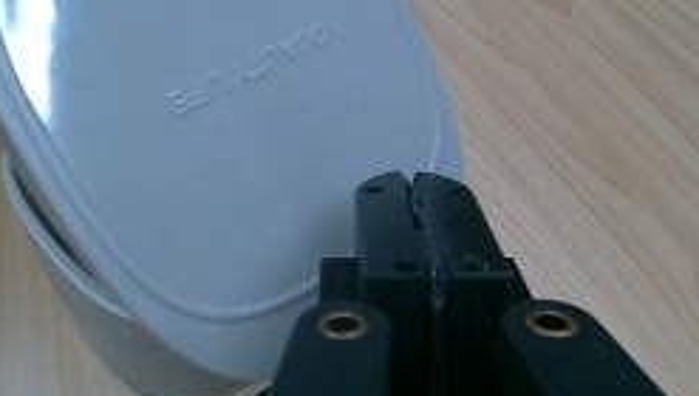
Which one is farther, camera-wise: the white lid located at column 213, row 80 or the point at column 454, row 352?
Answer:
the white lid located at column 213, row 80
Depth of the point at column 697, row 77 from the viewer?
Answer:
~13.4 inches
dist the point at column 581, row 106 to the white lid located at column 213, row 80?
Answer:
~9.6 inches
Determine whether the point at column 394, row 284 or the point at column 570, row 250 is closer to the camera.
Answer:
the point at column 394, row 284
